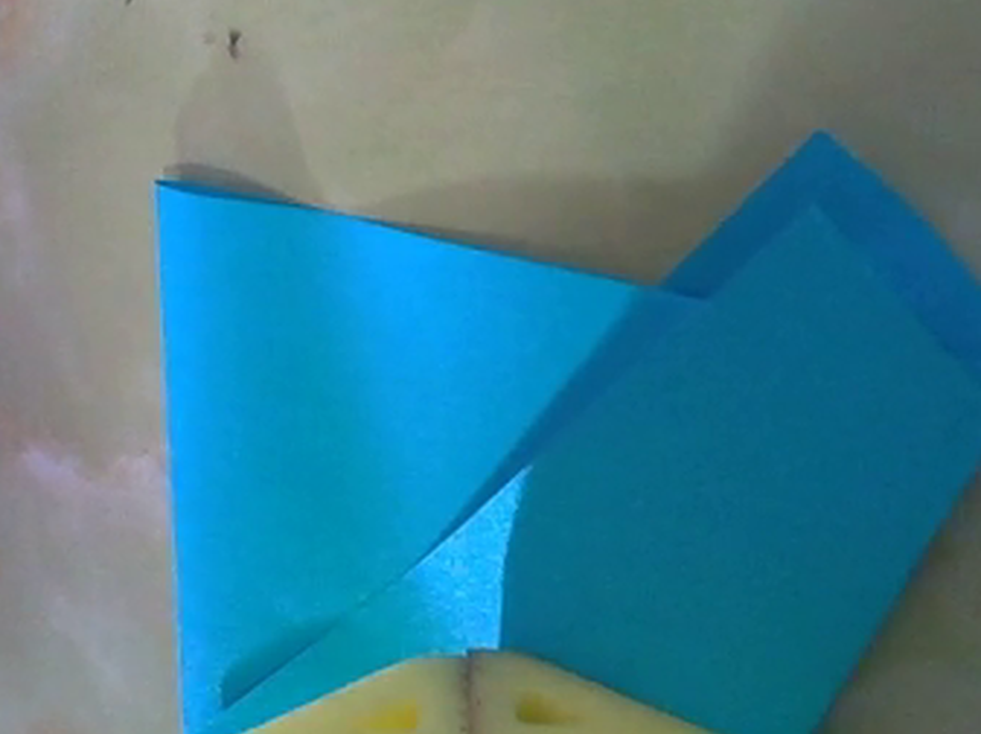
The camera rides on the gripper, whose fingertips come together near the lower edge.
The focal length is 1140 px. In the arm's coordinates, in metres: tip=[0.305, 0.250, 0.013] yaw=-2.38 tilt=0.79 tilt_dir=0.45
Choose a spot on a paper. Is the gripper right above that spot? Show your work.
Paper: at (676, 493)
Going straight down, the gripper lands at: (495, 691)
Error right in the image ≈ 0.019 m
Error up in the image ≈ 0.024 m
Image right, in the arm's axes = (cos(yaw), sin(yaw)) = (cos(-2.38), sin(-2.38)) = (-0.724, -0.690)
Image up, in the arm's axes = (-sin(yaw), cos(yaw)) = (0.690, -0.724)
Move = error right × image right + error up × image up = 0.019 × (-0.724, -0.690) + 0.024 × (0.690, -0.724) = (0.003, -0.030) m
Target = tip + move = (0.305, 0.250) + (0.003, -0.030) = (0.308, 0.220) m
Length of the move = √(0.003² + (-0.030)²) = 0.030 m
Lined up (within 0.02 m)? 0.030 ≥ 0.02, so no
